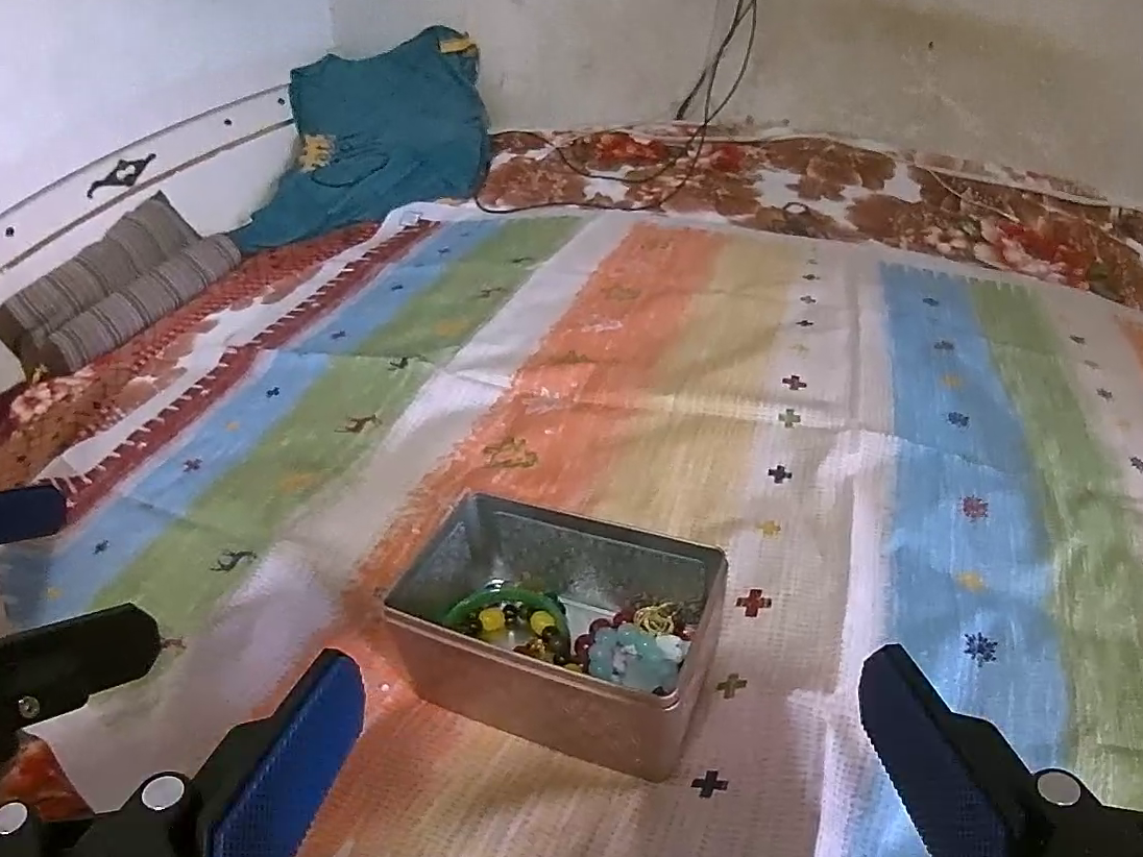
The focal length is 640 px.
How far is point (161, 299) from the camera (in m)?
0.701
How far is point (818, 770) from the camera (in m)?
0.255
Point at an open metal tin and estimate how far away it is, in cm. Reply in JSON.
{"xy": [562, 712], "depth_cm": 25.8}
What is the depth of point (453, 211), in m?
0.889
